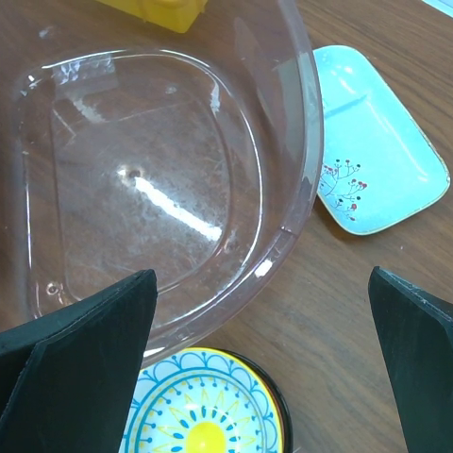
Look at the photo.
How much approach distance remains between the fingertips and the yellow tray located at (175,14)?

About 40.0 cm along the axis.

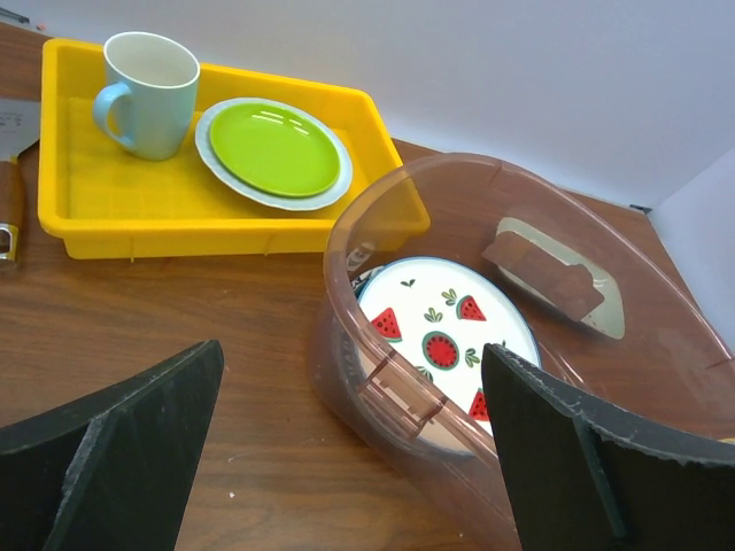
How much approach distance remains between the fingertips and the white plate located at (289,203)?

About 29.8 cm along the axis.

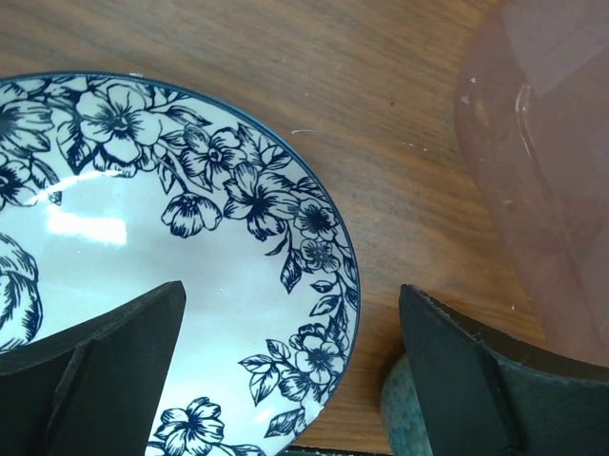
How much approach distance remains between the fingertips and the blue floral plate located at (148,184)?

About 4.0 cm along the axis.

